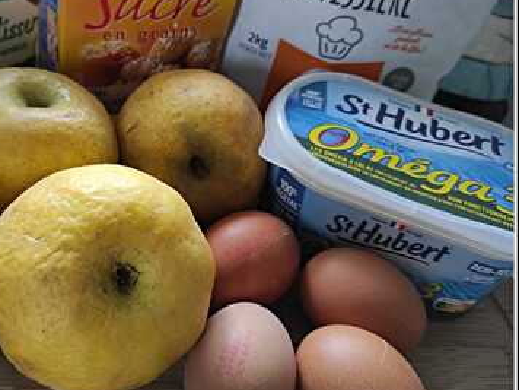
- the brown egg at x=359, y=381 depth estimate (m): 0.36
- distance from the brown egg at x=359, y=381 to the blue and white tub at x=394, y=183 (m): 0.09
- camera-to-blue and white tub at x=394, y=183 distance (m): 0.41
